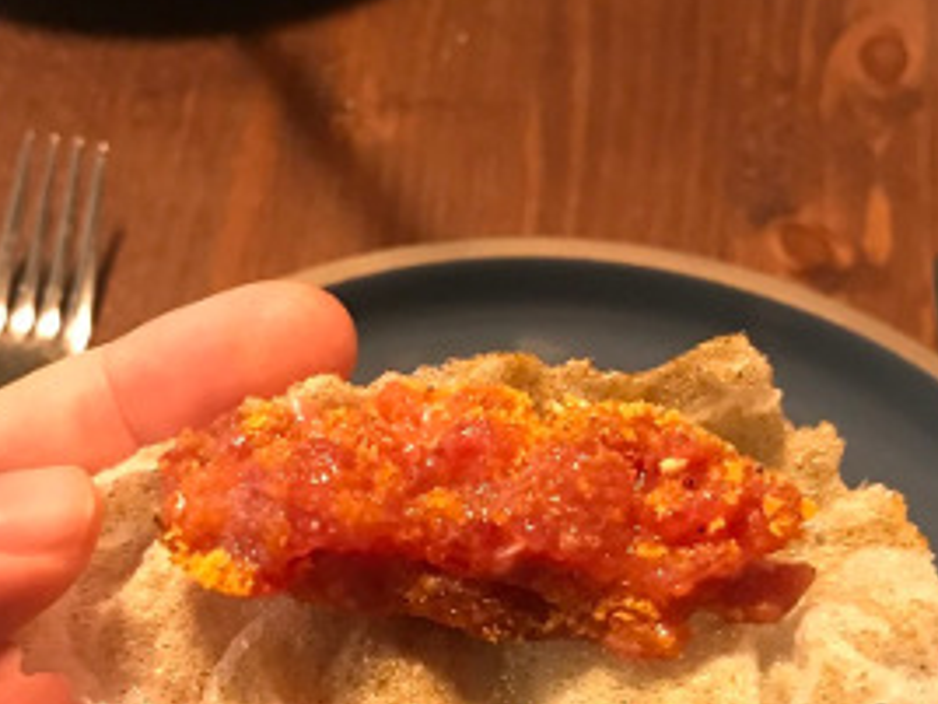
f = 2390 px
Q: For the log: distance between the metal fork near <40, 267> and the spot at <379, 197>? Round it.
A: Just about 7cm.
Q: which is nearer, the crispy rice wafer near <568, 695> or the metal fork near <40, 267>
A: Pretty sure it's the crispy rice wafer.
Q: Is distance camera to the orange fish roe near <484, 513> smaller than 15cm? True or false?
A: false
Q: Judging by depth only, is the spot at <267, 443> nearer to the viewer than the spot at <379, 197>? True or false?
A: true
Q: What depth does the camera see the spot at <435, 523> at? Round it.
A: The depth is 32cm.
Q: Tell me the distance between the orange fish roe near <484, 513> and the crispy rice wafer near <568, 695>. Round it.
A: 3cm
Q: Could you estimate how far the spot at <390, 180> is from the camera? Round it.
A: Around 49cm.
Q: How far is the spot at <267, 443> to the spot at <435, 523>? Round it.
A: Somewhere around 3cm.
